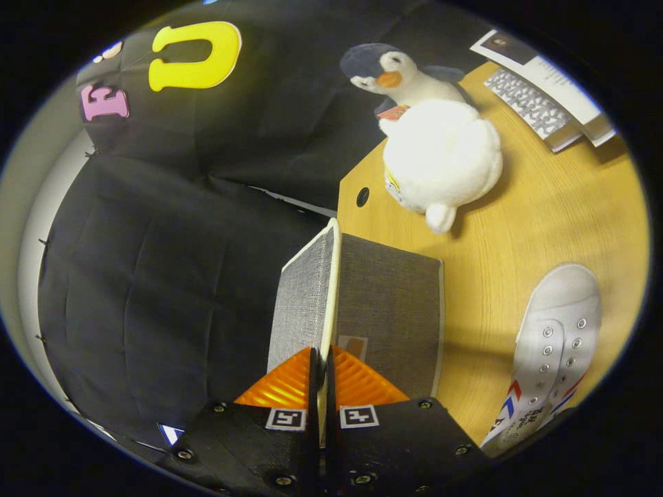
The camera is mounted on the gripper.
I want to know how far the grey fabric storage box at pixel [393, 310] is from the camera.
201 mm

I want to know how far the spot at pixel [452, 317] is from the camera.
237 mm

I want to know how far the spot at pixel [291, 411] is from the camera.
64 mm

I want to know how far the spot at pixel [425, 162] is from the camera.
214 mm

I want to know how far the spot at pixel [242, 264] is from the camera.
857 mm

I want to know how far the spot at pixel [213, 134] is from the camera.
592 mm

